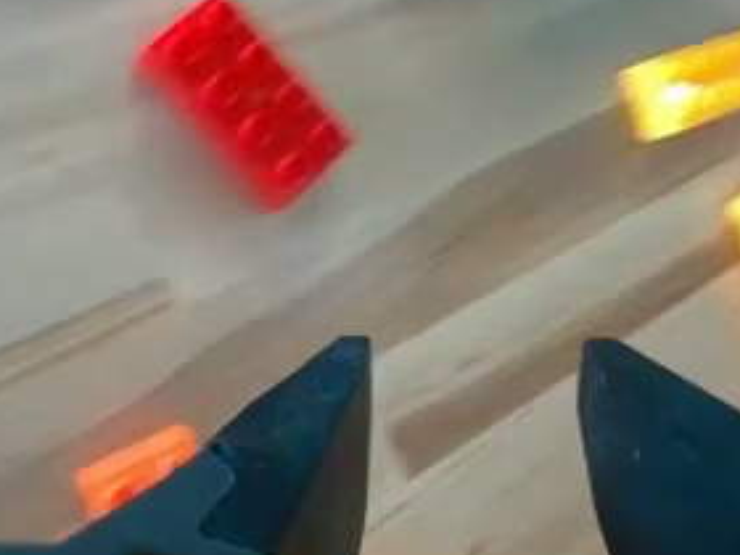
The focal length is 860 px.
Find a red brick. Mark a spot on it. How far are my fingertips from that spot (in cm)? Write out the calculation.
Where the fingertips would meet: at (492, 382), depth ≈ 11.0 cm
Red brick: at (244, 99), depth ≈ 26.2 cm
Ahead = object depth - fingertip depth = 26.2 - 11.0 = 15.2 cm
Right of the fingertips ≈ -6.2 cm
Down from the fingertips ≈ -6.0 cm
Straight-line distance = sqrt(ahead^2 + right^2 + down^2) = sqrt(15.2^2 + (-6.2)^2 + (-6.0)^2) = 17.5 cm
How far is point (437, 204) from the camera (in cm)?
31.2
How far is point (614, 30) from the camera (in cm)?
35.8
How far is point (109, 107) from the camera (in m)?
0.262
